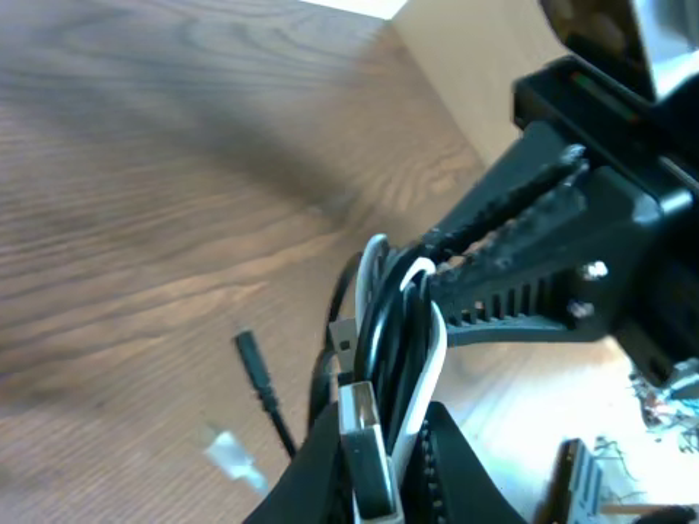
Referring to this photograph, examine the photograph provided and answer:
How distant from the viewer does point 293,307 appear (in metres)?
0.42

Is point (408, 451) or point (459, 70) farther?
point (459, 70)

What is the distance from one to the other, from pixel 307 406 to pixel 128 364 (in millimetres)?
134

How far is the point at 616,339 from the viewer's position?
0.487 ft

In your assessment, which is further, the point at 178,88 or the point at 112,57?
the point at 178,88

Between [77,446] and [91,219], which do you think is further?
[91,219]

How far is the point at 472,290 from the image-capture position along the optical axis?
0.13 m

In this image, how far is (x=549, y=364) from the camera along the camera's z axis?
698 mm

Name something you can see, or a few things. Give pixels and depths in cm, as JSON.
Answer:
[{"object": "silver USB plug", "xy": [366, 434], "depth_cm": 7.3}]

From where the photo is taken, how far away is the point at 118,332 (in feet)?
1.01

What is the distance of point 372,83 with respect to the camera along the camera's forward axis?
737 mm

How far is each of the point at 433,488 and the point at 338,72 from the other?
2.238ft

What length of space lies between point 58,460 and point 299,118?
414 millimetres

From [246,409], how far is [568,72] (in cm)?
29.3

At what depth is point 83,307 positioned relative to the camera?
0.994 feet

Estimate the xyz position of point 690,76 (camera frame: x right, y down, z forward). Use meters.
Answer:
(0.071, -0.039, 0.092)

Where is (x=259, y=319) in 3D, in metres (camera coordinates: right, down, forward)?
(-0.071, 0.046, 0.386)

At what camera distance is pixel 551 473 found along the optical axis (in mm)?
563
